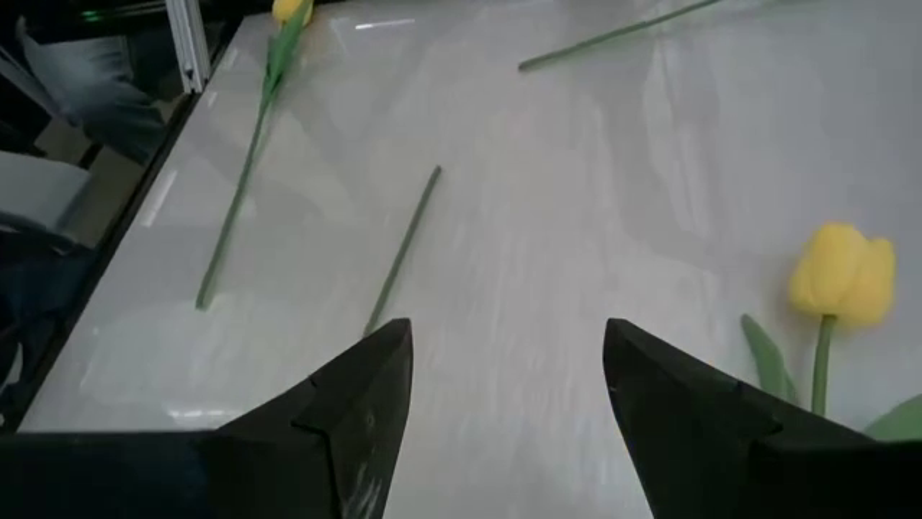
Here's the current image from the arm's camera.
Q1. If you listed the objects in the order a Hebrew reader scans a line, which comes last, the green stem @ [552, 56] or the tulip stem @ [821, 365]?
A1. the green stem

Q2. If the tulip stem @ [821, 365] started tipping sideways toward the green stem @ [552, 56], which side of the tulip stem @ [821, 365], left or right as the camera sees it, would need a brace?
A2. left

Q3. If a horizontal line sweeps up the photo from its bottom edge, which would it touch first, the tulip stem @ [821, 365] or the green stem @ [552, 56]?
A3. the tulip stem

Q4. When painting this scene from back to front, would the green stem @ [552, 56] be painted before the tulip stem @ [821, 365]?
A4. yes

